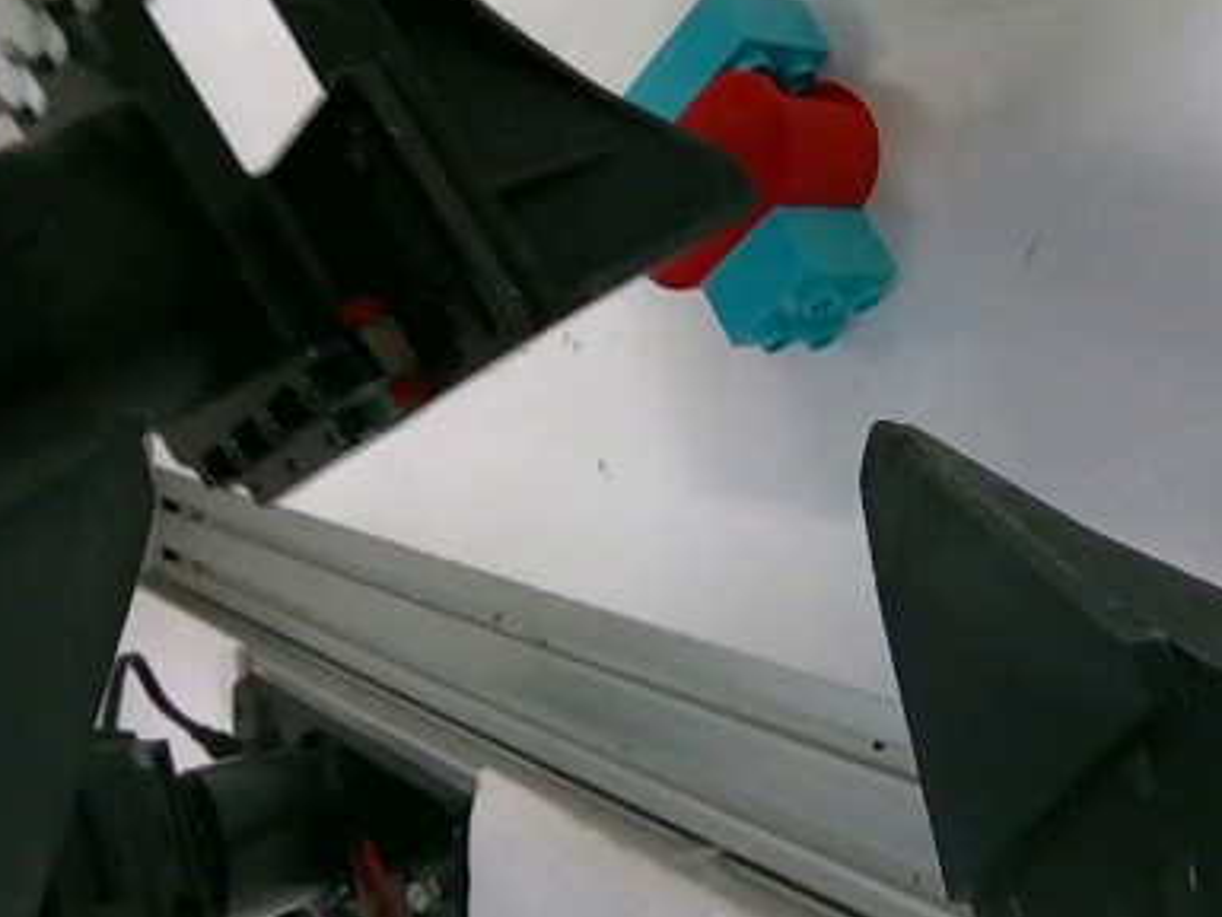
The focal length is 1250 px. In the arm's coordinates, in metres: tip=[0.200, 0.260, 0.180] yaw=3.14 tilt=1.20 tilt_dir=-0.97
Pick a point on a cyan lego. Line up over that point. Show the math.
Cyan lego: pixel (809, 272)
Where the gripper would land: (1217, 400)
Gap right in the image ≈ -0.076 m
Gap up in the image ≈ 0.026 m
Image right, in the arm's axes = (cos(yaw), sin(yaw)) = (cos(3.14), sin(3.14)) = (-1.000, 0.002)
Image up, in the arm's axes = (-sin(yaw), cos(yaw)) = (-0.002, -1.000)
Move = gap right × image right + gap up × image up = -0.076 × (-1.000, 0.002) + 0.026 × (-0.002, -1.000) = (0.076, -0.026) m
New position = tip + move = (0.200, 0.260) + (0.076, -0.026) = (0.276, 0.234) m
Distance to move = √(0.076² + (-0.026)²) = 0.080 m
Lined up before the move (within 0.02 m)? 0.080 ≥ 0.02, so no
